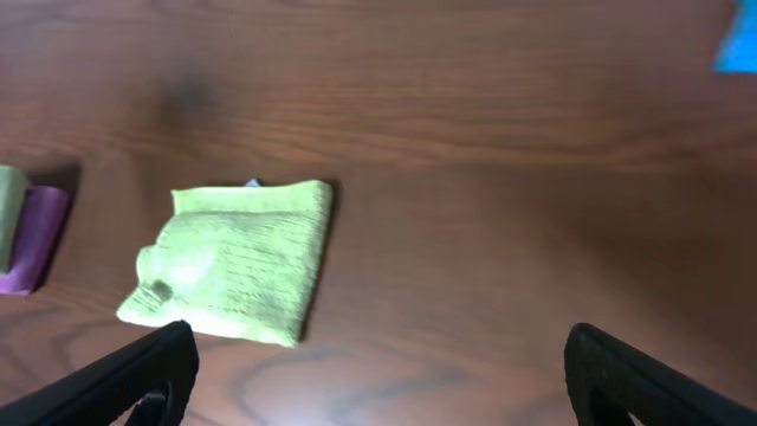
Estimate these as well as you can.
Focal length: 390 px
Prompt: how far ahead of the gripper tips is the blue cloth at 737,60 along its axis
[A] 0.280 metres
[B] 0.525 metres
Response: A

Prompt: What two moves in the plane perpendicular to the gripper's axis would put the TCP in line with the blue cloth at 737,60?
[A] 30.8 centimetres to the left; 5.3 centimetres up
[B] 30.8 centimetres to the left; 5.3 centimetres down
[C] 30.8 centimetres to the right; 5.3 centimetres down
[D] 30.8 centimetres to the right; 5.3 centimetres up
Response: D

